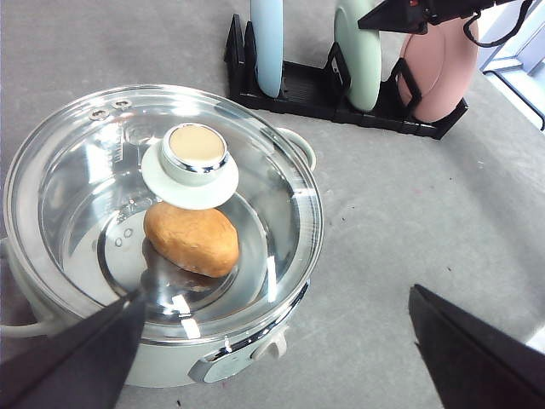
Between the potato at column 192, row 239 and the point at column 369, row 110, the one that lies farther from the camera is the point at column 369, row 110.
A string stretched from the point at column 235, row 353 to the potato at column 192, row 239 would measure 10cm.
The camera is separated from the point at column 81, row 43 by 58cm.
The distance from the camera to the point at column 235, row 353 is 28cm.
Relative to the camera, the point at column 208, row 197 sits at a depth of 28cm.
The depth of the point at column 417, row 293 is 12cm.
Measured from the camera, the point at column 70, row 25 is 60cm away.
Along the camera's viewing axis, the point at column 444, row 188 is 66cm out.
